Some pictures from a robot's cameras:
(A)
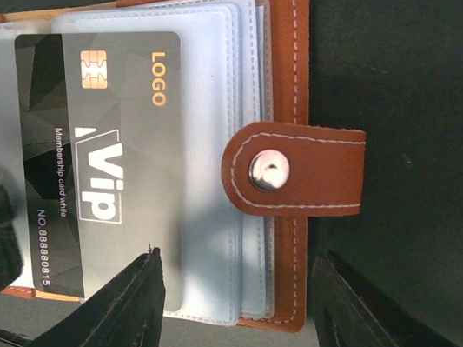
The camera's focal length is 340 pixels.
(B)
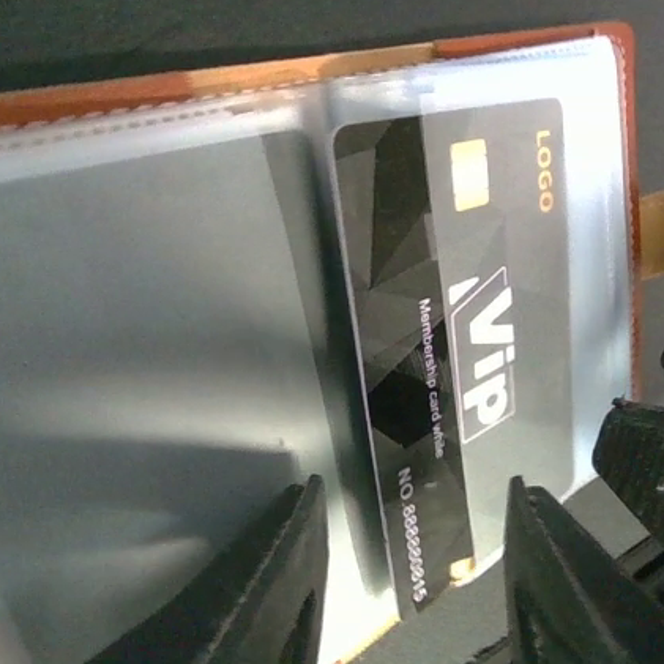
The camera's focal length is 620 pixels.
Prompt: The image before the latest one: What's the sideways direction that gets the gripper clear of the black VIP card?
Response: right

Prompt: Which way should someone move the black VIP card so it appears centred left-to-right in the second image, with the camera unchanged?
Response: left

